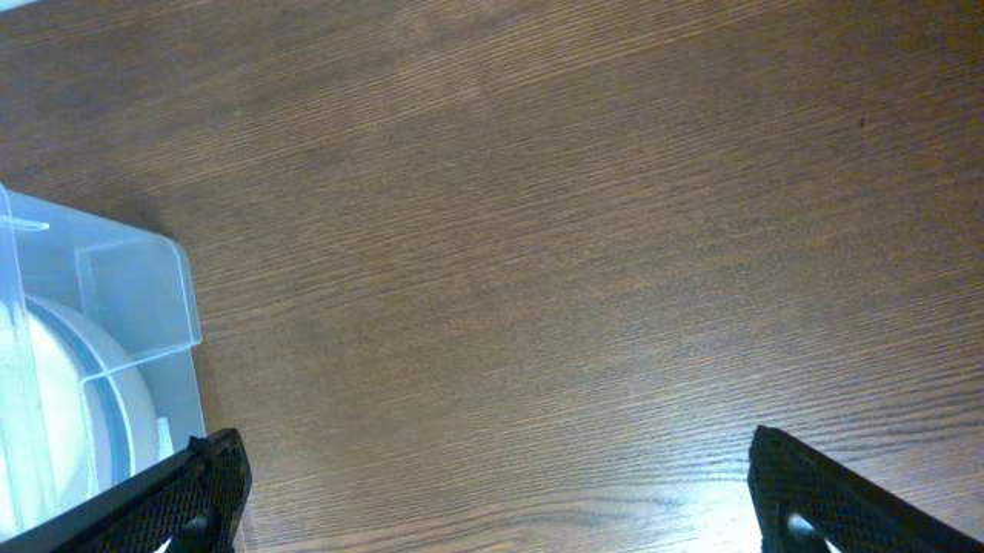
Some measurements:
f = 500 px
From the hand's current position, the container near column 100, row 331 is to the left.
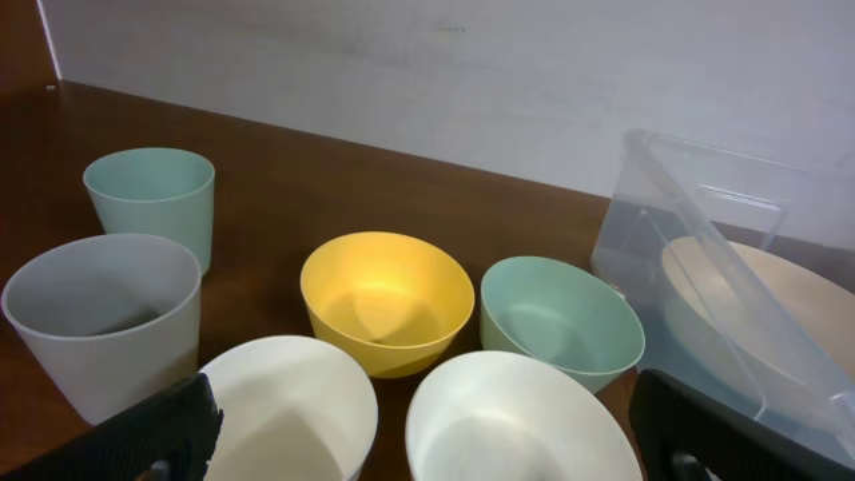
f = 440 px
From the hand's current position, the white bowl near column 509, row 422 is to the right.
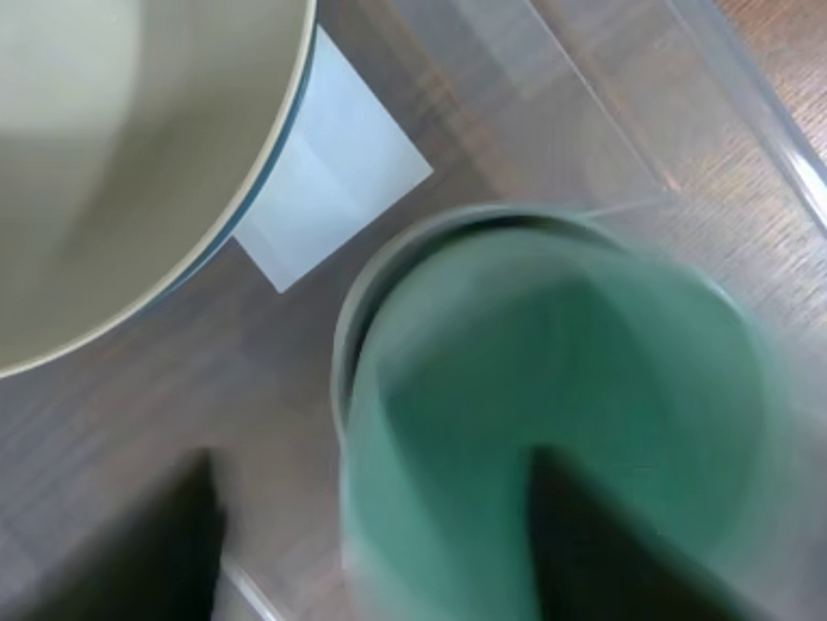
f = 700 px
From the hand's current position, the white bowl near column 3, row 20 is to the left.
